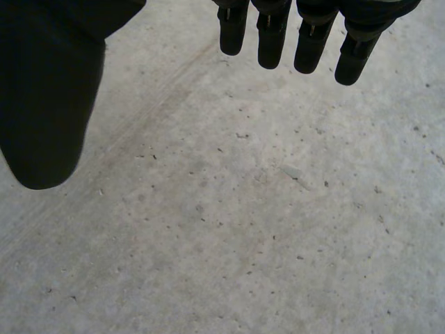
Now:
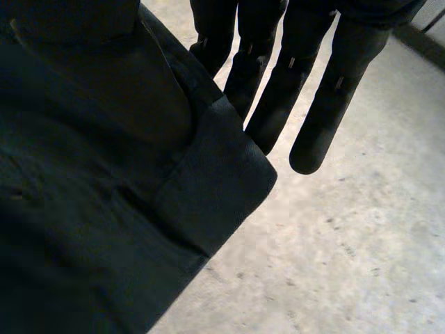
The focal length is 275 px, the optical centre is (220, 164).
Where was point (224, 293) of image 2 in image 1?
[315, 201]
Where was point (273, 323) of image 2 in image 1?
[366, 229]
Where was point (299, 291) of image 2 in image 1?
[390, 199]
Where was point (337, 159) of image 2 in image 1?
[424, 65]
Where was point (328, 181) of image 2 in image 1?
[415, 90]
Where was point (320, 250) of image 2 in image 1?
[409, 160]
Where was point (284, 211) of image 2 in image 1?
[369, 122]
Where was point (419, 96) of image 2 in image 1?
out of view
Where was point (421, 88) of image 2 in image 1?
out of view
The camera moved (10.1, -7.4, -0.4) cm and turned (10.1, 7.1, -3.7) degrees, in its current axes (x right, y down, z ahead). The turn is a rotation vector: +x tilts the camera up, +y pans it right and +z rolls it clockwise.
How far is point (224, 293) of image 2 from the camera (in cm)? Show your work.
In image 1: (315, 201)
Lens distortion: small
With the camera's turn undone = (315, 201) rotated by (-10.1, -7.1, 3.7) degrees = (277, 255)
Disparity in x = 277 - 224 = 53 px
Pixels from centre = 277 - 220 = 57 px
Depth = (focal length × move right - pixels from centre × move ahead) / disparity = (275 × 10.1 - 57 × (-0.4)) / 53 = (2777.5 - (-22.8)) / 53 = 2800.3 / 53 = 52.8 cm
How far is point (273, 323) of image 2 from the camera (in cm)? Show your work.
In image 1: (366, 229)
Lens distortion: small
With the camera's turn undone = (366, 229) rotated by (-10.1, -7.1, 3.7) degrees = (326, 286)
Disparity in x = 326 - 273 = 53 px
Pixels from centre = 326 - 220 = 106 px
Depth = (focal length × move right - pixels from centre × move ahead) / disparity = (275 × 10.1 - 106 × (-0.4)) / 53 = (2777.5 - (-42.4)) / 53 = 2819.9 / 53 = 53.2 cm
